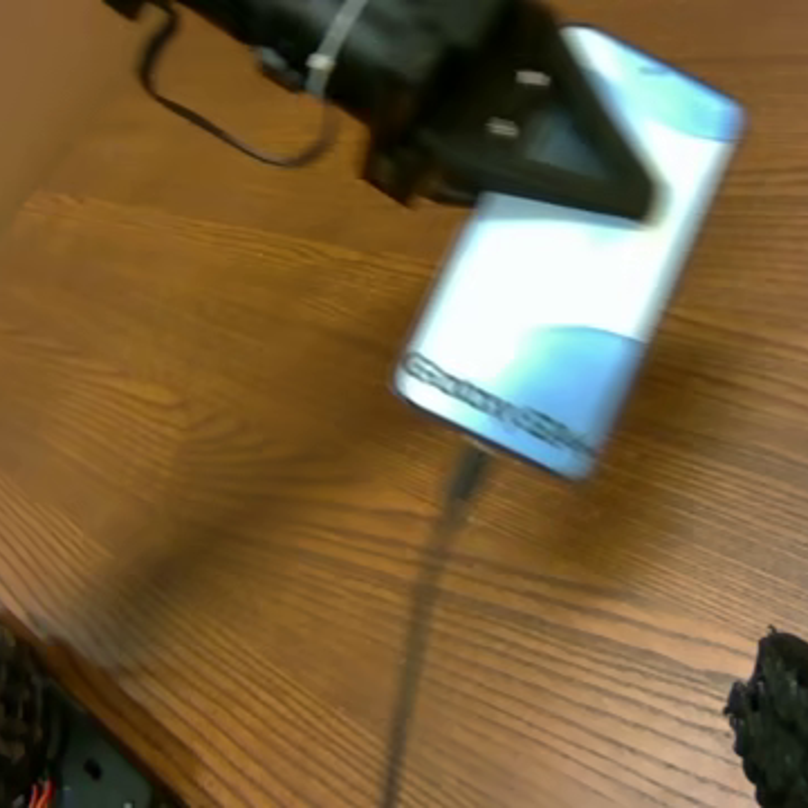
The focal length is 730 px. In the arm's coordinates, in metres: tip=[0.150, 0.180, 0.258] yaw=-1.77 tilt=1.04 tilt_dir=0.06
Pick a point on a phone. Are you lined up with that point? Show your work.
Phone: at (553, 290)
Spot straight below the gripper: (657, 794)
Gap right in the image ≈ 0.008 m (measured parallel to the ground, though from here the point appears left of the landing spot)
Gap up in the image ≈ 0.151 m
Image right, in the arm's axes = (cos(yaw), sin(yaw)) = (cos(-1.77), sin(-1.77)) = (-0.198, -0.980)
Image up, in the arm's axes = (-sin(yaw), cos(yaw)) = (0.980, -0.198)
Move = gap right × image right + gap up × image up = 0.008 × (-0.198, -0.980) + 0.151 × (0.980, -0.198) = (0.146, -0.038) m
New position = tip + move = (0.150, 0.180) + (0.146, -0.038) = (0.296, 0.142) m
Distance to move = √(0.146² + (-0.038)²) = 0.151 m
Lined up (within 0.02 m)? 0.151 ≥ 0.02, so no
